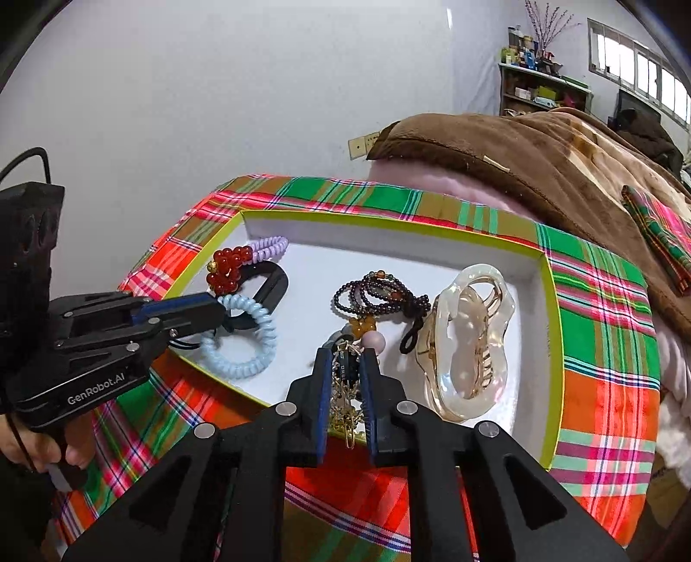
Could you estimate how far the spot at (344, 71) is from the camera? No need to be exact. Don't use digits. -> seventy-seven centimetres
Judging by depth only, is the spot at (344, 375) nearer to the viewer than the spot at (218, 283)? -> yes
In this photo, does the spot at (427, 351) lie less than 30 centimetres from the point the shot was taken from? -> yes
please estimate depth for the spot at (384, 292)
No need to be exact. Don't use digits. -> eighteen centimetres
Depth reading at the spot at (512, 337)? No need to be exact. Don't use digits. -> fifteen centimetres
depth of the spot at (568, 334)
No need to be exact. Don't use digits. -> fourteen centimetres
I'm wondering how far the spot at (218, 283) is from the spot at (427, 351). No need to be exact. Don't use digits. -> sixteen centimetres
